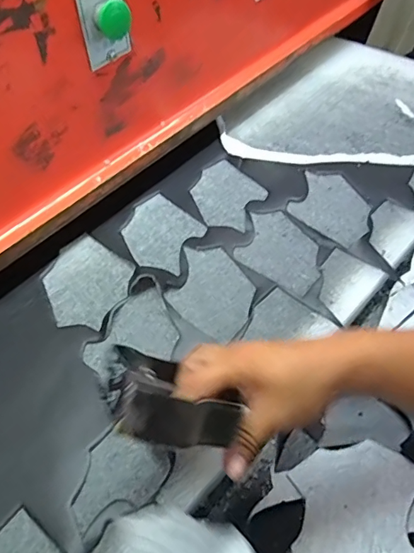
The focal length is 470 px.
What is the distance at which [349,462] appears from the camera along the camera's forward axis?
0.461 meters

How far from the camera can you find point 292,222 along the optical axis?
632 millimetres

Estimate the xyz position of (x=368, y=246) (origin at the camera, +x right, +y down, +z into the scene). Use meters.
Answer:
(0.203, -0.038, 0.599)

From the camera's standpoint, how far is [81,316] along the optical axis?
54.8 centimetres

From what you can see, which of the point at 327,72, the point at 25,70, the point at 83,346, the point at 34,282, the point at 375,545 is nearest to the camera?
the point at 375,545

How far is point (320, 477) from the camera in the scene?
1.509 feet

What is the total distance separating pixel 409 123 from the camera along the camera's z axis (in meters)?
0.756

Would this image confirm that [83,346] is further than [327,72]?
No

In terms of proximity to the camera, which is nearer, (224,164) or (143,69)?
(143,69)

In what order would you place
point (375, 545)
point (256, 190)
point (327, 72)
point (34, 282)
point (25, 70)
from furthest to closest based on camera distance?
point (327, 72) → point (256, 190) → point (34, 282) → point (25, 70) → point (375, 545)

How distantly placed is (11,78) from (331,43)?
663 mm

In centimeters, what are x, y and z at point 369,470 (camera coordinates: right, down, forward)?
(14.9, 17.7, 45.0)

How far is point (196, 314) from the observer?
1.786 feet

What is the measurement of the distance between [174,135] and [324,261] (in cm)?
27.2

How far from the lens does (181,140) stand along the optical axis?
670 millimetres

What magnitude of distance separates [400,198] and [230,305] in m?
0.291

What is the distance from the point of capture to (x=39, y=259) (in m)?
0.587

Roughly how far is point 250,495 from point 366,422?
0.136 metres

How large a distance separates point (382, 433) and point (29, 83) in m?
0.498

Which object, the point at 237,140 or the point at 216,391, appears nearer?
the point at 216,391

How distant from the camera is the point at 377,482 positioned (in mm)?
441

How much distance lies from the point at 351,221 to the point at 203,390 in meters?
0.377

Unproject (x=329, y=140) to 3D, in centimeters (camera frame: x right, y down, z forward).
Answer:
(19.2, -21.5, 73.7)
